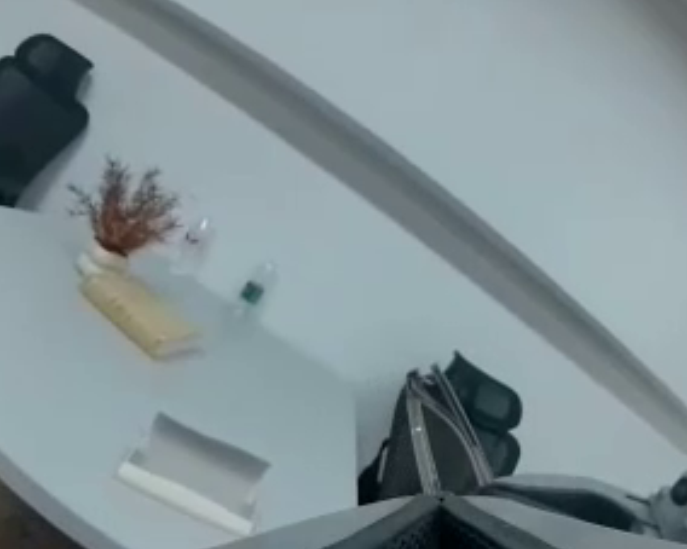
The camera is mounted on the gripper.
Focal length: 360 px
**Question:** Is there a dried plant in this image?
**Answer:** Yes

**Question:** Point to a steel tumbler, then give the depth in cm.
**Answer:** Not found

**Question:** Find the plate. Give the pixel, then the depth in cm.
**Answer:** Not found

